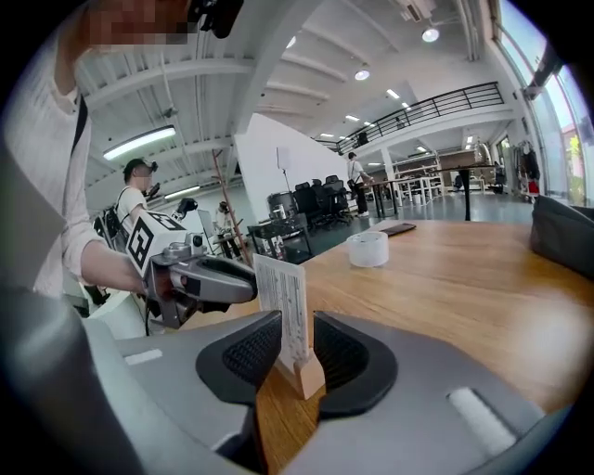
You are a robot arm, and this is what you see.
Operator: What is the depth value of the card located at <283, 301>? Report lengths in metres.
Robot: 0.114 m
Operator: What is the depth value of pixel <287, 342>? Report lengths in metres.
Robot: 0.119 m
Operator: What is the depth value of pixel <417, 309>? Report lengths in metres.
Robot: 0.163 m
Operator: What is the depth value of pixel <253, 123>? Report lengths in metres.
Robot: 2.480 m
